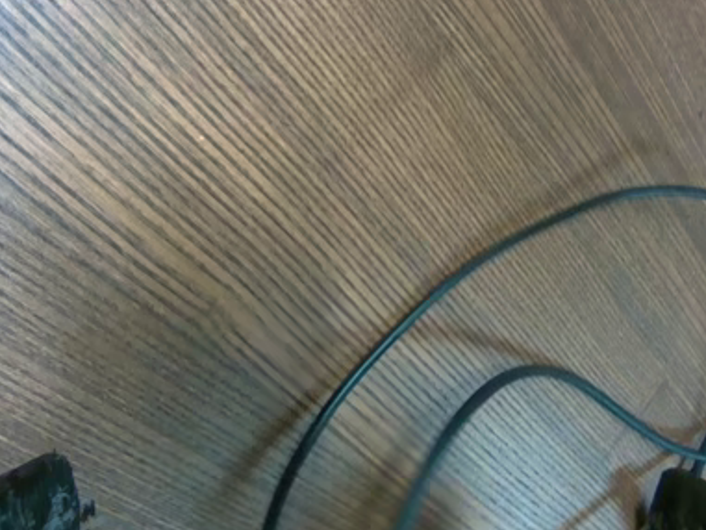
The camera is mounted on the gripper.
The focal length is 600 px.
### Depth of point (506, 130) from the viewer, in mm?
180 millimetres, roughly.

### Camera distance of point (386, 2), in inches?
It's about 6.1 inches away.

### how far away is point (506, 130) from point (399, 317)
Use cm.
Just about 6.5 centimetres.

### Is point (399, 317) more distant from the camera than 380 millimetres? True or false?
False.

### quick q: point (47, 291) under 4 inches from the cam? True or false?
False.

